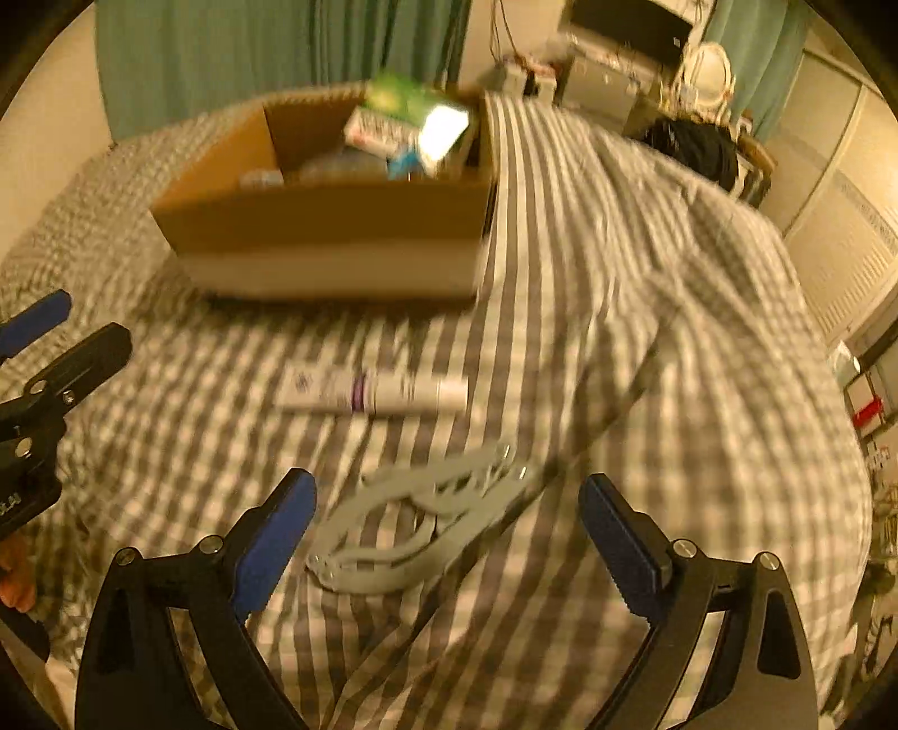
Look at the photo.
In the picture, would the grey-and-white checked bed cover at (673, 336) be moved right or left to get to the white tube? left
The white tube wider than 1 centimetre? yes
Would a person carrying the grey-and-white checked bed cover at (673, 336) over to the brown cardboard box at (336, 224) have to move it toward the right or the left side of the photo? left
Could you check if the grey-and-white checked bed cover at (673, 336) is to the left or right of the green carton at (409, 113) in this image? right
If the robot picked up the green carton at (409, 113), which way would it have to carry it in the image to reach the white tube, down or up? down
On the screen, to get to the green carton at (409, 113), which vertical direction does the grey-and-white checked bed cover at (673, 336) need to take? up
vertically in the picture, does the brown cardboard box at (336, 224) go down or up to reach the grey-and-white checked bed cover at (673, 336)? down
